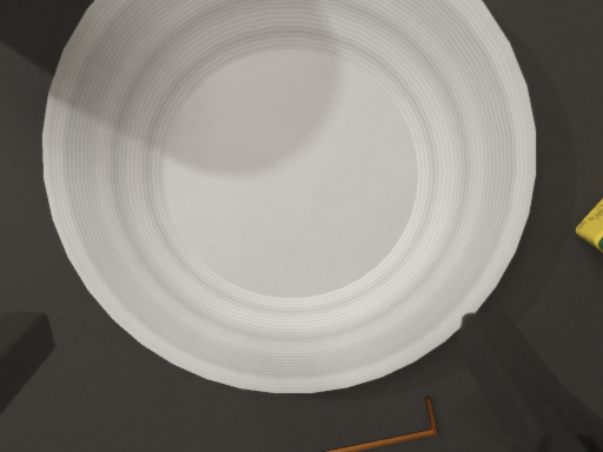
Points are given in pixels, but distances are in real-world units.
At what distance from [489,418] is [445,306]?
0.316ft

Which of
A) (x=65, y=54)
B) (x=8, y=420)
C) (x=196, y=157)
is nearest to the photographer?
(x=65, y=54)

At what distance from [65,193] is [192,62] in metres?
0.079

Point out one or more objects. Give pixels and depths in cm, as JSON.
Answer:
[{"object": "hex key", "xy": [397, 438], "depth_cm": 25.7}, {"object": "plate", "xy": [289, 179], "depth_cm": 20.3}]

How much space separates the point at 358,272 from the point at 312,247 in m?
0.027

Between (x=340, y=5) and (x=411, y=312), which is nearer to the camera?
(x=340, y=5)

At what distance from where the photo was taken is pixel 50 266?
22.3 centimetres

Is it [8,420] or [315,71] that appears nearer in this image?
[315,71]

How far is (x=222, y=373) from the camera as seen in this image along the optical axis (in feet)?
0.718

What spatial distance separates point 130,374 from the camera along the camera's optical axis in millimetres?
246

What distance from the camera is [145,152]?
0.196 metres

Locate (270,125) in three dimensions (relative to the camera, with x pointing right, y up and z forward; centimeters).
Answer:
(-1.4, 4.5, 19.5)

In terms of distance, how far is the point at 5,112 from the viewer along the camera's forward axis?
0.197m

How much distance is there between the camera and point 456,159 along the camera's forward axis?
0.193 m

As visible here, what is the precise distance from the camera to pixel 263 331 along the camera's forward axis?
223 mm

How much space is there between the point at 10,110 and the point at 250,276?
0.437 feet

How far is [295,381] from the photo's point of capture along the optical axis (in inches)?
8.70

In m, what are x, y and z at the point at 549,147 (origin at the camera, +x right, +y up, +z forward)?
(0.115, 0.036, 0.202)
